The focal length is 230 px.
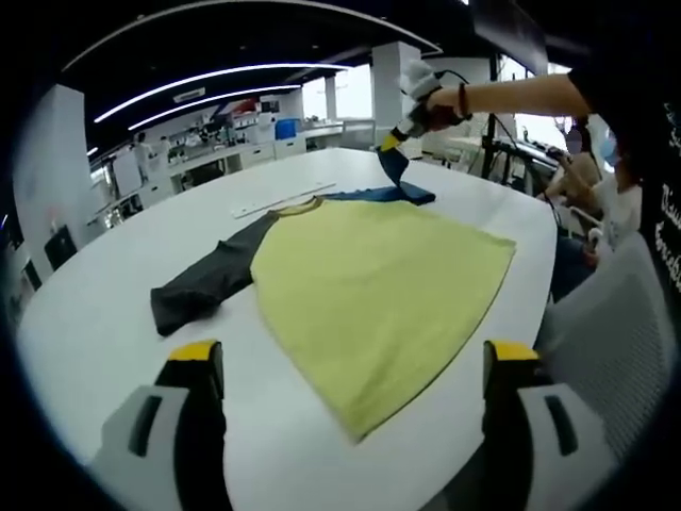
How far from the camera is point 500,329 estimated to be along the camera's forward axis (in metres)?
0.200

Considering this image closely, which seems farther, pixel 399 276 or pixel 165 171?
pixel 165 171

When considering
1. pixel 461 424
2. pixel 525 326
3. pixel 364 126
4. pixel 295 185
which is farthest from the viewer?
pixel 364 126

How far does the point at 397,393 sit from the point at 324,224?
12.62 inches

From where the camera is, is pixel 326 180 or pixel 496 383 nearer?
pixel 496 383

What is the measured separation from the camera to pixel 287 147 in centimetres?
230.6

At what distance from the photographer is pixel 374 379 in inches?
6.85

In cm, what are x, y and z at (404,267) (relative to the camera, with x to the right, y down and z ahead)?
(7.4, 2.3, 30.1)

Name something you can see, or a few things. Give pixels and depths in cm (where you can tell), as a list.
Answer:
- table (96,341)
- shirt (372,287): 27.3 cm

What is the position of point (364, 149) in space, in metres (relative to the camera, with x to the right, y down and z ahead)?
(0.180, -1.314, 2.697)

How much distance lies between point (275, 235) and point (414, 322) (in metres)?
0.283

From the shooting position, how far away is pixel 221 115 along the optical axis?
4713 mm

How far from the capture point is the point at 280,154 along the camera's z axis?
2286 mm

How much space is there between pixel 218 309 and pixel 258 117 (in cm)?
262.7

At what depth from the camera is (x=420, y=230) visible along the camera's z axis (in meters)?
0.381

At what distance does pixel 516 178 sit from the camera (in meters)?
1.738

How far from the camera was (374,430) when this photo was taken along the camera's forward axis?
0.443 ft

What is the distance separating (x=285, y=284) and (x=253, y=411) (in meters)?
0.168
